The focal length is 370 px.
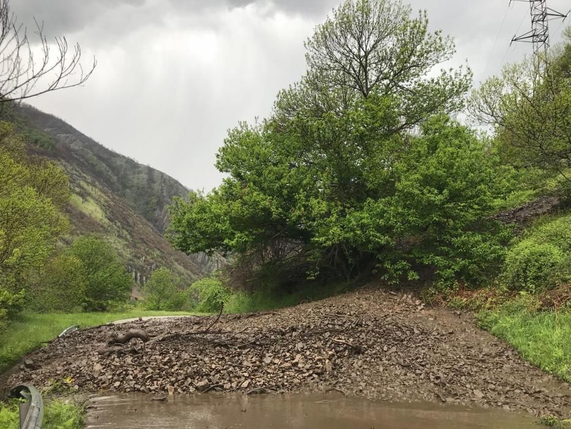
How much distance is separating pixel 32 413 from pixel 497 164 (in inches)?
715

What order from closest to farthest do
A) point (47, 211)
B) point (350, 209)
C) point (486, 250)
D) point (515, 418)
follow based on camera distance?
point (515, 418), point (486, 250), point (350, 209), point (47, 211)

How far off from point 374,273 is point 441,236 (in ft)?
13.0

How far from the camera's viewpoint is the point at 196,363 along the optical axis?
8531 mm

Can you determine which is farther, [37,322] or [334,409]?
[37,322]

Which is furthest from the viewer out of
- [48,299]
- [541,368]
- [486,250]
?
[48,299]

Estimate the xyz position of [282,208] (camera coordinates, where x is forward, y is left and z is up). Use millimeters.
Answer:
(15891, 132, 278)

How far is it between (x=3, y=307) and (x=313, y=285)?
528 inches

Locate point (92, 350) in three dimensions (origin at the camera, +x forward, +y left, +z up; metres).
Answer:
(10.59, 5.57, -3.92)

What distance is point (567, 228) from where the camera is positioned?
11.6 metres

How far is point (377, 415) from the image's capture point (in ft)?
19.8

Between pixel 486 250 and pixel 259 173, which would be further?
pixel 259 173

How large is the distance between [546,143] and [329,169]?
805 cm

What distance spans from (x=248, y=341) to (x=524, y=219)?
13.5 metres

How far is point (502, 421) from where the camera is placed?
5.67 metres

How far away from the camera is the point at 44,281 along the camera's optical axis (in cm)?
2267

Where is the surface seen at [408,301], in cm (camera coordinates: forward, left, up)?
(1238, -414, -294)

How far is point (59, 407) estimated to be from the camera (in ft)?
18.9

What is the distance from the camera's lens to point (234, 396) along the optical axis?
23.7 feet

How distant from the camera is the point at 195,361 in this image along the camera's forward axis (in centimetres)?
863

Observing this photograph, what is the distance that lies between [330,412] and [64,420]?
4.11 metres

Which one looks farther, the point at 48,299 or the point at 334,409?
the point at 48,299

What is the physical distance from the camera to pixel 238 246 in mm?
15898
